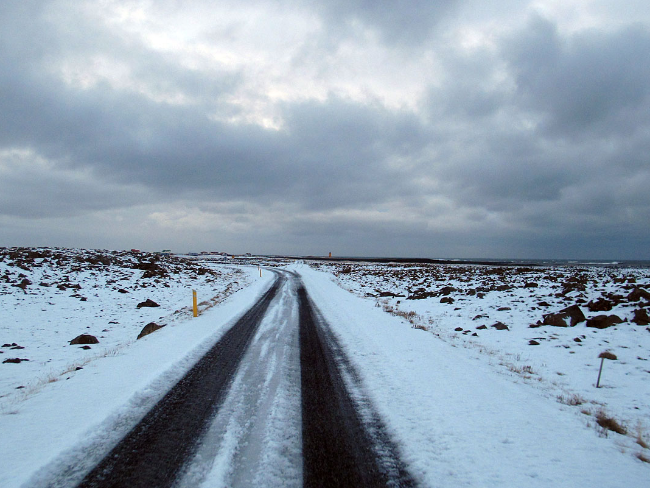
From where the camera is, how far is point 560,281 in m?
29.3

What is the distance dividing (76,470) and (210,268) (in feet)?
162

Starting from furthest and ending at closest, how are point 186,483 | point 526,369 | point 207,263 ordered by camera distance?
point 207,263 > point 526,369 > point 186,483

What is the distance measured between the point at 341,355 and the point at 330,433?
426cm

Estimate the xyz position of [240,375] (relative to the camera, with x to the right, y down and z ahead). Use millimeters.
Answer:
(-1806, 2773, 7470)

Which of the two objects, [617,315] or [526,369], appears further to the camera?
[617,315]

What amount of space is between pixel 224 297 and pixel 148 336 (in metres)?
10.9

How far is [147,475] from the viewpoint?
153 inches

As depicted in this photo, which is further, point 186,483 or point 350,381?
point 350,381

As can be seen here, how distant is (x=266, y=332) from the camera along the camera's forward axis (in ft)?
38.3

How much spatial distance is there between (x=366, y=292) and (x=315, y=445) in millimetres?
23297

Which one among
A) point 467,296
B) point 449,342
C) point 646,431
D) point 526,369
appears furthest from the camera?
point 467,296

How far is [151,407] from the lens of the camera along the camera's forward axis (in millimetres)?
5739

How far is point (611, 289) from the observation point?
2154cm

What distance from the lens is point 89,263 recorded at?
31.5m

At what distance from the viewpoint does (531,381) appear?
322 inches

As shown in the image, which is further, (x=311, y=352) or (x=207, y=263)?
(x=207, y=263)

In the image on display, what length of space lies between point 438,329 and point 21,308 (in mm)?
17264

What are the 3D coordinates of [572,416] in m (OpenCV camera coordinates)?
(4.05, 2.85, 6.27)

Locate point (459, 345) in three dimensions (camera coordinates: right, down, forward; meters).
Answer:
(4.08, 3.12, 11.38)

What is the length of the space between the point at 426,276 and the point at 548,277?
1340 cm

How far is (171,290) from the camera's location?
2508 centimetres

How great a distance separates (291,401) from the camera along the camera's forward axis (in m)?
6.26
